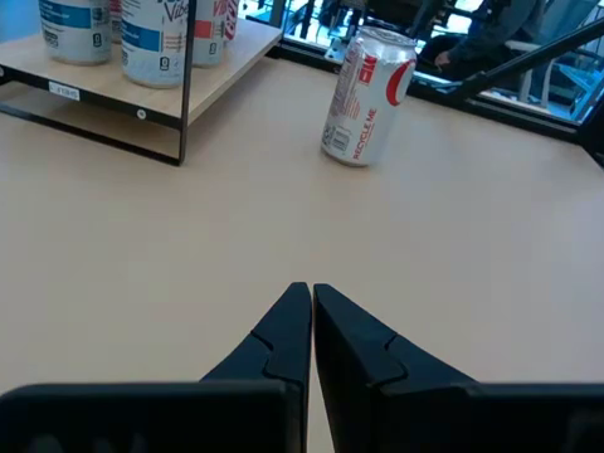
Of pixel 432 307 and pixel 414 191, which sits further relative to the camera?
pixel 414 191

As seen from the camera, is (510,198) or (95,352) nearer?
(95,352)

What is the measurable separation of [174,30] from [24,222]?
0.196 meters

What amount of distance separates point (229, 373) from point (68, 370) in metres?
0.183

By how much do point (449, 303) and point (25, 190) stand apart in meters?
0.331

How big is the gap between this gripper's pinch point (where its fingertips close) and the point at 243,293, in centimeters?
16.6

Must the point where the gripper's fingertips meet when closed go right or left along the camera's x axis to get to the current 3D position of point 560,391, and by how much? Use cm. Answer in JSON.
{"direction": "right", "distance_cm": 2.0}

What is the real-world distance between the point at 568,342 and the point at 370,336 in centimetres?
30.5

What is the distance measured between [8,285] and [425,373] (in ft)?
0.832

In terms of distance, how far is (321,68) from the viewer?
2.349 ft

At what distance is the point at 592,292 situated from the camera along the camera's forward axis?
36.8 cm

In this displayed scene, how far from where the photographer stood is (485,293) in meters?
0.332

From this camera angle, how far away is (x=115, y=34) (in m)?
0.386

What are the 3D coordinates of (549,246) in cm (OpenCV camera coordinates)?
(24.3, 1.9, 41.7)

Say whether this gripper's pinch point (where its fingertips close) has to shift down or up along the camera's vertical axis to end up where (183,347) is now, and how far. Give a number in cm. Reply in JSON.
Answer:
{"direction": "down", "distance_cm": 4.9}

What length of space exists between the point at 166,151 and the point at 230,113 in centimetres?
13.8

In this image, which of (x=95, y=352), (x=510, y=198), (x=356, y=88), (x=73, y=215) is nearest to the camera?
(x=95, y=352)

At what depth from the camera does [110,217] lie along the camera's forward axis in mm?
294

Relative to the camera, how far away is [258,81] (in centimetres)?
60.6

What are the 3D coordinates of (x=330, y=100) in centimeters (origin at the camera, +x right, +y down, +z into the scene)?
(4.1, -18.8, 61.1)

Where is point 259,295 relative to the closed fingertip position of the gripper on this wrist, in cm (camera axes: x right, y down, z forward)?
(-3.1, 2.6, 16.2)

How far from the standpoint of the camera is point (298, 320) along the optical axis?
0.266 feet

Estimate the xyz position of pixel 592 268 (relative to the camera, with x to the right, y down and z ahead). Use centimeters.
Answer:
(27.3, 4.0, 40.1)

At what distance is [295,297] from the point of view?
9.6cm

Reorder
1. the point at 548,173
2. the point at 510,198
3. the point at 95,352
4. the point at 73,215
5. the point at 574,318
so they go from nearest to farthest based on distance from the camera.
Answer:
the point at 95,352 → the point at 73,215 → the point at 574,318 → the point at 510,198 → the point at 548,173

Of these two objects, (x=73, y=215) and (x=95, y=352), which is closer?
(x=95, y=352)

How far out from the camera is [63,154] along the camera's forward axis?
1.116 feet
